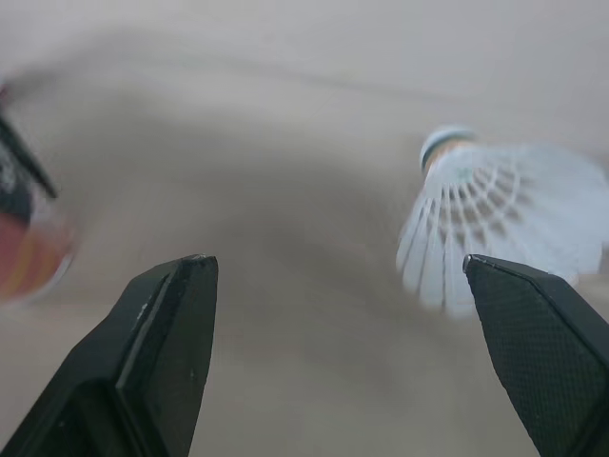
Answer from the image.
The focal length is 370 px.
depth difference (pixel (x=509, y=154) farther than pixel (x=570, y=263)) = 0.037 m.
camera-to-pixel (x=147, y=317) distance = 0.064 m.
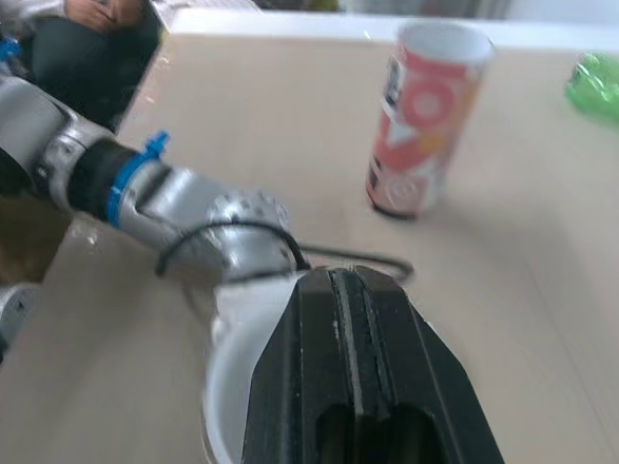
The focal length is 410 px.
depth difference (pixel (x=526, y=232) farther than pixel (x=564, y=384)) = 0.093 m.
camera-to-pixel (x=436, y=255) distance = 0.343 m.
